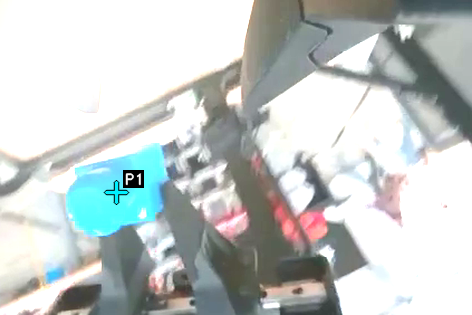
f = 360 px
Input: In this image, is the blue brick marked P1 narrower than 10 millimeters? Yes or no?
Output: no
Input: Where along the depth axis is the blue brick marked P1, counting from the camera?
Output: 154 millimeters
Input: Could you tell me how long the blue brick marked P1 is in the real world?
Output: 52 millimeters
